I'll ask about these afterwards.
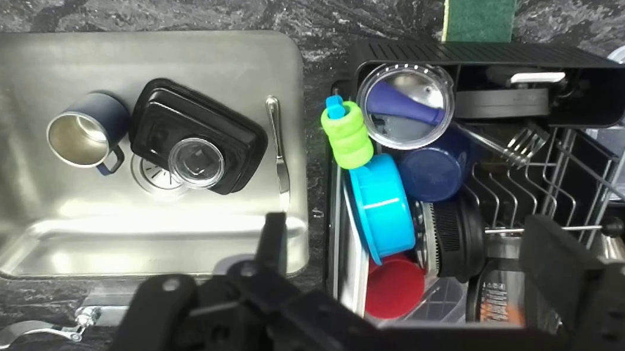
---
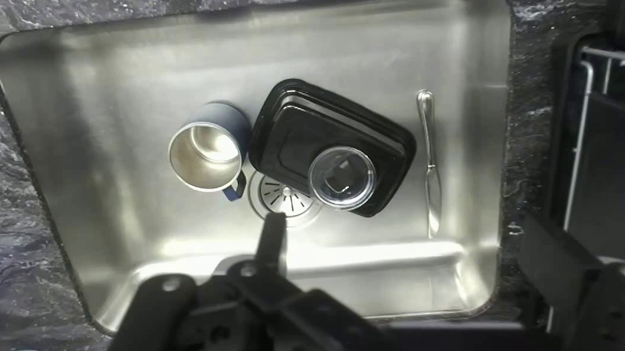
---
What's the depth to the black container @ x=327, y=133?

21.8 inches.

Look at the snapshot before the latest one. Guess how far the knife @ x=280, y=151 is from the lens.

29.9 inches.

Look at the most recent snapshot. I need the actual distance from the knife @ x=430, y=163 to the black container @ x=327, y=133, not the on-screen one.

6.5 inches.

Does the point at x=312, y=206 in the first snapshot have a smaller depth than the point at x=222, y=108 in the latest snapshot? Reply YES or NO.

NO.

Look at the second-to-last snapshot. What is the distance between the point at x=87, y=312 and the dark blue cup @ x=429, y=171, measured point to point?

25.6 inches.

